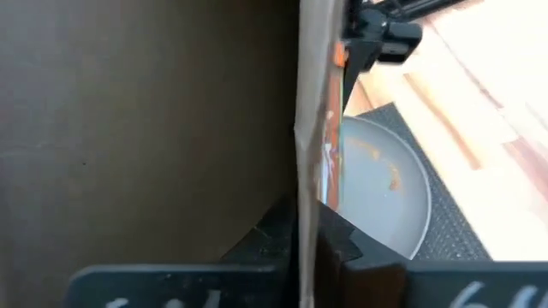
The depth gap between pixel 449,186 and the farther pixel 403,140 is 2.1 inches.
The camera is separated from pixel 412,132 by 15.2 inches.
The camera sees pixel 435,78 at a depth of 16.7 inches.
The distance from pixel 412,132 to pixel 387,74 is 5.2 inches.
